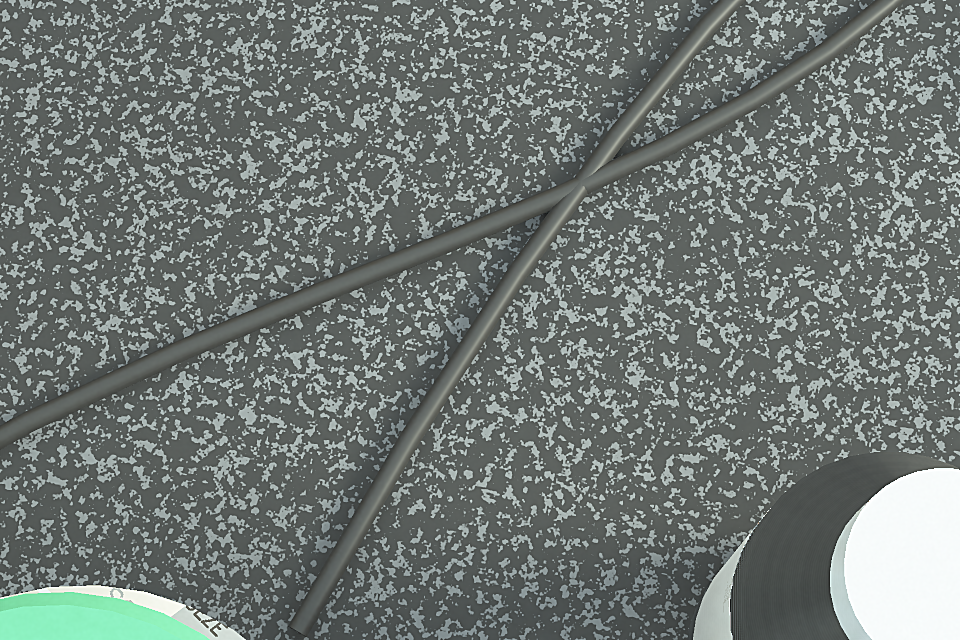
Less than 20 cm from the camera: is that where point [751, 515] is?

no

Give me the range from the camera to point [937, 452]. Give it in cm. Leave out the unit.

44.1

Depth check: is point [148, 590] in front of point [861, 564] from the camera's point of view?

no

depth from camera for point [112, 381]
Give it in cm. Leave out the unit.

44.1

